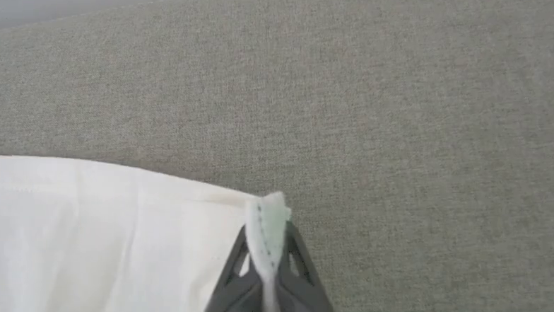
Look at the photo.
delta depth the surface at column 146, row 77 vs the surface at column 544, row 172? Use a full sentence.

The surface at column 146, row 77 is farther from the camera than the surface at column 544, row 172 by 2.0 in.

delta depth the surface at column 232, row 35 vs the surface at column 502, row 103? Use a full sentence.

The surface at column 232, row 35 is farther from the camera than the surface at column 502, row 103 by 1.6 in.

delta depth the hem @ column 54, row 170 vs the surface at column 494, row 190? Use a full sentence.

The hem @ column 54, row 170 is farther from the camera than the surface at column 494, row 190 by 1.0 in.

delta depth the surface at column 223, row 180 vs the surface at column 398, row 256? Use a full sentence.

The surface at column 223, row 180 is farther from the camera than the surface at column 398, row 256 by 0.9 in.

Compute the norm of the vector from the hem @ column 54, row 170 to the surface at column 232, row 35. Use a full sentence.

The real-world distance between the hem @ column 54, row 170 and the surface at column 232, row 35 is approximately 4.9 in.

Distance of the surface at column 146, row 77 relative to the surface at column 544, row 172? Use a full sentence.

The segment joining the surface at column 544, row 172 and the surface at column 146, row 77 has a length of 8.2 in.

